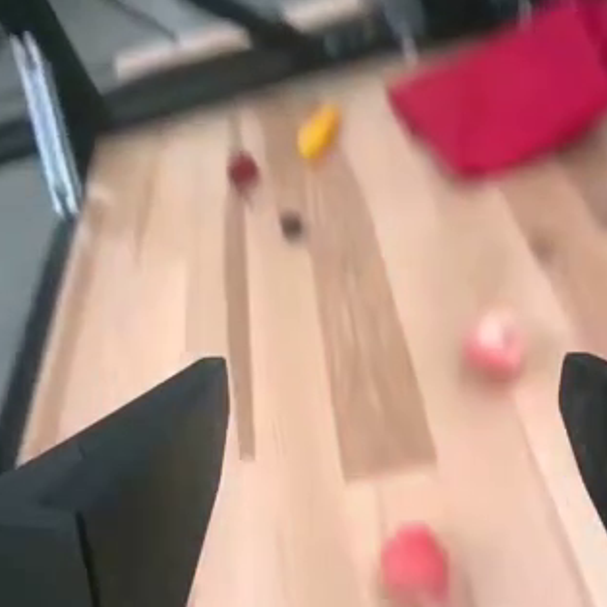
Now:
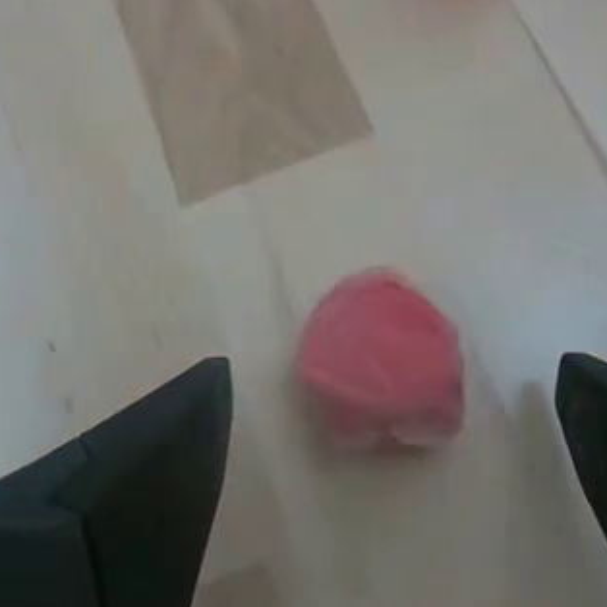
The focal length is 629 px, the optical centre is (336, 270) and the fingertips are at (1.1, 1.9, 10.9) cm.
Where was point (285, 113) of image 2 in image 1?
[398, 443]
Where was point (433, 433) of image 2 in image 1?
[436, 602]
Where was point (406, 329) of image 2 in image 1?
[425, 550]
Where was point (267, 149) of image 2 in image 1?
[387, 460]
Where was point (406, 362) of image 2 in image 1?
[422, 565]
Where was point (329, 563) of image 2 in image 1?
out of view
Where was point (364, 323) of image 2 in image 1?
[408, 545]
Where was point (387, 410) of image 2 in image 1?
[414, 585]
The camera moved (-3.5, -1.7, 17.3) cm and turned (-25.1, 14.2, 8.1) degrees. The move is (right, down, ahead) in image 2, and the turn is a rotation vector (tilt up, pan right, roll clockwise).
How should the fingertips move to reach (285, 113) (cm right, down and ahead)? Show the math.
Match in image 1: (398, 443)
Lens distortion: small
Corrected for the turn = (398, 443) rotated by (25.1, -14.2, -8.1) degrees = (243, 163)
Parallax in y = 163 - 113 = 50 px
Pixels from centre = 163 - 270 = -107 px
Depth = (focal length · move down - pixels from centre · move ahead) / parallax = (629 · (-1.7) - (-107) · 17.3) / 50 = (-1069.3 - (-1851.1)) / 50 = 781.8 / 50 = 15.6 cm
Right of the camera = (x - centre x) · depth / focal length = (285 - 336) · 15.6 / 629 = -1.3 cm
Down from the camera = (y - centre y) · depth / focal length = (113 - 270) · 15.6 / 629 = -3.9 cm
Offset = (right, down, depth) - fingertips = (-1.3, -3.9, 15.6) - (1.1, 1.9, 10.9) = (-2.4, -5.8, 4.7) cm
Would the fingertips close on that exact spot? no
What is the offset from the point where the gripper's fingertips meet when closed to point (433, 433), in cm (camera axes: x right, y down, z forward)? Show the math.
Match in image 1: (436, 602)
Lens distortion: small
Corrected for the turn = (436, 602) rotated by (25.1, -14.2, -8.1) degrees = (297, 293)
Parallax in y = 293 - 433 = -140 px
Pixels from centre = 293 - 270 = 23 px
Depth = (focal length · move down - pixels from centre · move ahead) / parallax = (629 · (-1.7) - 23 · 17.3) / (-140) = (-1069.3 - 397.9) / (-140) = -1467.2 / (-140) = 10.5 cm
Right of the camera = (x - centre x) · depth / focal length = (433 - 336) · 10.5 / 629 = 1.6 cm
Down from the camera = (y - centre y) · depth / focal length = (433 - 270) · 10.5 / 629 = 2.7 cm
Offset = (right, down, depth) - fingertips = (1.6, 2.7, 10.5) - (1.1, 1.9, 10.9) = (0.5, 0.8, -0.4) cm
Would the fingertips close on that exact spot? yes
